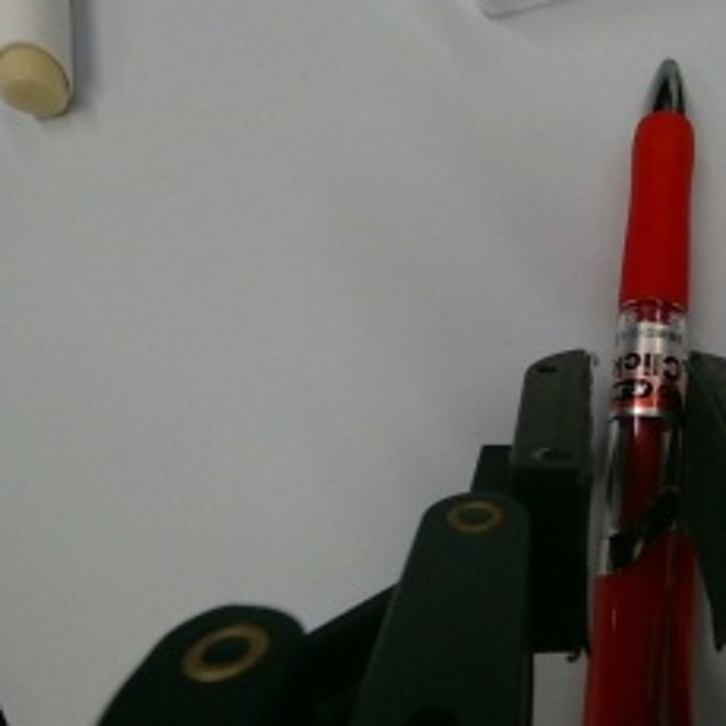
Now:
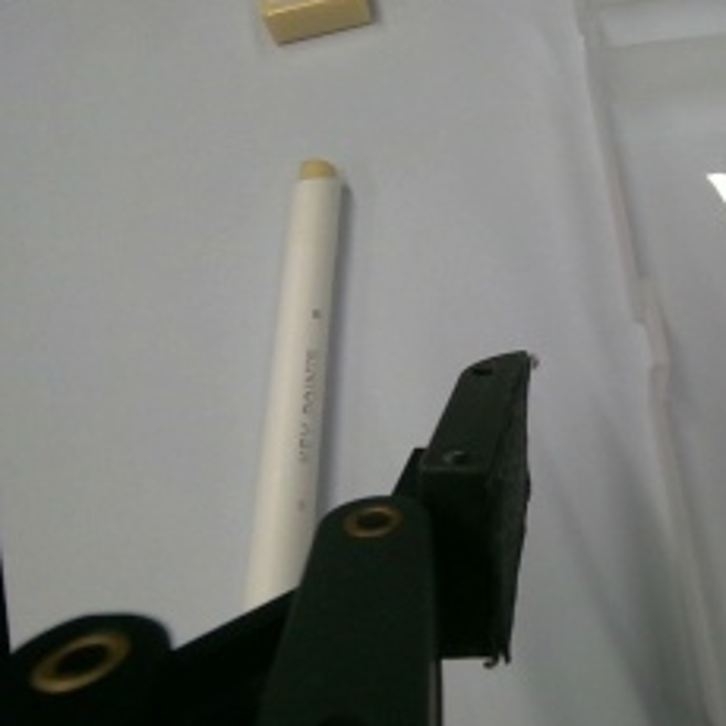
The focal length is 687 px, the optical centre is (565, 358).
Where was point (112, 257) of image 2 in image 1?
out of view
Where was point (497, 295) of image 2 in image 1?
out of view
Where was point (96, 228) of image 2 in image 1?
out of view
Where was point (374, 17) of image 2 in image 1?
out of view
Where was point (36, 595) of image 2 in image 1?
out of view
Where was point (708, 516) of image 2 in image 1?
out of view
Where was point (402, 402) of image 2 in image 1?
out of view
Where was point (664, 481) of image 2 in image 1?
out of view
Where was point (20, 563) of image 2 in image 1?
out of view
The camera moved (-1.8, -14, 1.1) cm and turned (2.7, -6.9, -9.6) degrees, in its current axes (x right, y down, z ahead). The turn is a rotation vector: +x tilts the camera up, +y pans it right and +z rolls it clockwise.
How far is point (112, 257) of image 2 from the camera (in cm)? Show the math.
Same point in image 1: out of view, so can't triangulate
Depth ≈ 19.2 cm
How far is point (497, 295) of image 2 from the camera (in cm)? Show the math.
Same point in image 1: out of view, so can't triangulate
Depth ≈ 18.1 cm
